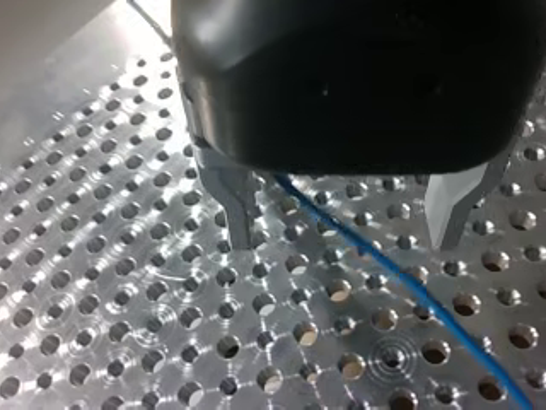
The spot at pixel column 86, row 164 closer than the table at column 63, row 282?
no
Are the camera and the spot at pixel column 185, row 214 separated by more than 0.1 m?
yes
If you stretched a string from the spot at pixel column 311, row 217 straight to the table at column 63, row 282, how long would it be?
0.107 m
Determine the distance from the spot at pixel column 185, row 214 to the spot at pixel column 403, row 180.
0.093 m
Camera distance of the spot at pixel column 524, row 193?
0.192 m
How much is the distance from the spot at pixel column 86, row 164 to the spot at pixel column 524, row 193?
0.196 m
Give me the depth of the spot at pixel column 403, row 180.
0.208 m
